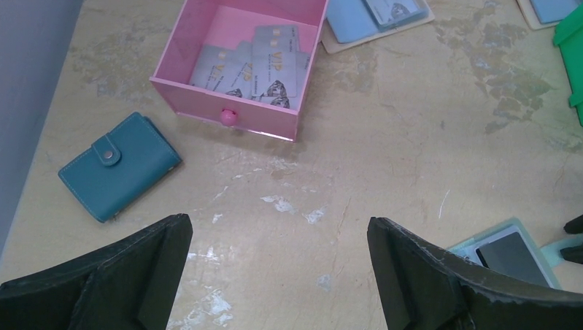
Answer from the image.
The point at (x=260, y=263) is how far from the camera?
(A) 15.9 cm
(B) 7.6 cm
(C) 33.3 cm
(C)
The point at (x=30, y=190) is how far from the camera?
(A) 35.4 cm
(B) 24.6 cm
(C) 50.8 cm
(D) 17.1 cm
(A)
The point at (x=500, y=35) is how far from the camera?
(A) 42.3 cm
(B) 118.5 cm
(C) 25.3 cm
(D) 70.8 cm
(A)
The point at (x=405, y=131) is how far from the camera?
(A) 37.9 cm
(B) 20.6 cm
(C) 11.2 cm
(D) 6.1 cm
(A)
